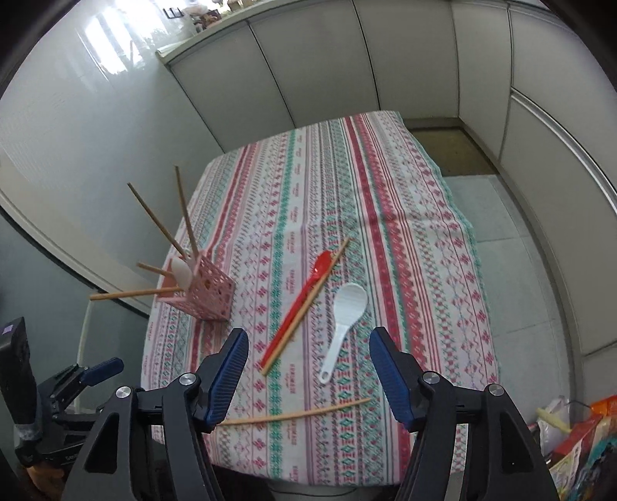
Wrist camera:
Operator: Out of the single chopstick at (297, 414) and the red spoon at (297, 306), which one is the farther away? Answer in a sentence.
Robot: The red spoon is deeper.
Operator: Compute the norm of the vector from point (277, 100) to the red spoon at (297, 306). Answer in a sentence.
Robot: They're about 964mm apart.
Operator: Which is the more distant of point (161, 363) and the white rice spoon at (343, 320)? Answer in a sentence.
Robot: Point (161, 363) lies farther out.
